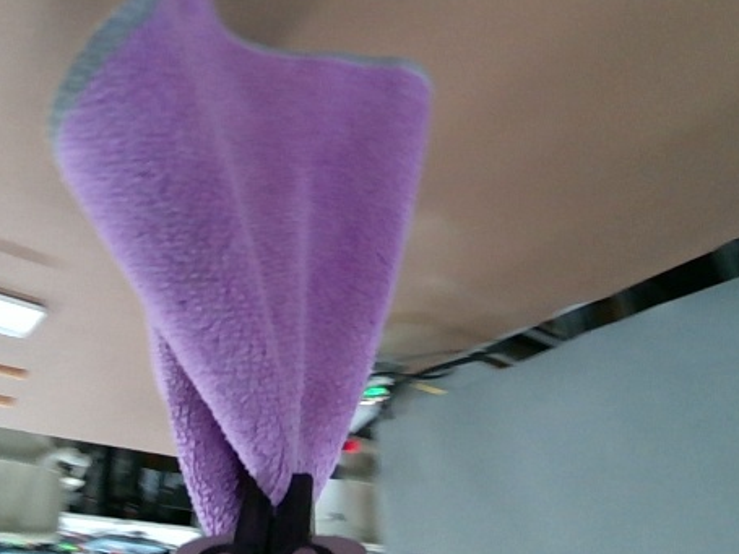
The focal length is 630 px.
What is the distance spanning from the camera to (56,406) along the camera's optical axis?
1160 mm

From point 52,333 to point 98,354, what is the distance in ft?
0.303

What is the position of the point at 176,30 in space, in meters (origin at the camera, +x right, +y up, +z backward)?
(-0.060, 0.076, -0.189)

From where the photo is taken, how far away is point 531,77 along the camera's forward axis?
1.866 ft

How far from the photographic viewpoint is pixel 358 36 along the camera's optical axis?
0.516 meters

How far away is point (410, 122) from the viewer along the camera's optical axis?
0.254 metres

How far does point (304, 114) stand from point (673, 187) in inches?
23.41

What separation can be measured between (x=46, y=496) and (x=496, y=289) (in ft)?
5.894

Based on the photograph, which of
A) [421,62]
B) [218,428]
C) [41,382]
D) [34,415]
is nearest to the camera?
[218,428]

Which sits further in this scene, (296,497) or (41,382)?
(41,382)

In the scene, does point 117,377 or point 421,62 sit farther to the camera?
point 117,377

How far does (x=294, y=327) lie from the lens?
0.167 metres

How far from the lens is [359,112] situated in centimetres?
25.3

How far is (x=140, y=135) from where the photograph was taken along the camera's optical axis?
0.161 metres

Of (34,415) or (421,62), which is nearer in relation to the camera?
(421,62)

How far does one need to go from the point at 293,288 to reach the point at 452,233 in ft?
1.974

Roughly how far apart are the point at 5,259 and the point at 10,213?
0.335 feet

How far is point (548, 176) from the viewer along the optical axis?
68.4cm

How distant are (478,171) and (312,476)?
1.818 ft

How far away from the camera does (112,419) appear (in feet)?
4.057

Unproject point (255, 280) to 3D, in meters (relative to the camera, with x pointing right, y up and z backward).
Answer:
(-0.029, -0.001, -0.160)

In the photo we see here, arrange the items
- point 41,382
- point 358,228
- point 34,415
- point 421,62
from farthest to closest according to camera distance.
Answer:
point 34,415 → point 41,382 → point 421,62 → point 358,228

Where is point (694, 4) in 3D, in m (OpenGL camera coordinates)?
(0.258, 0.218, -0.517)
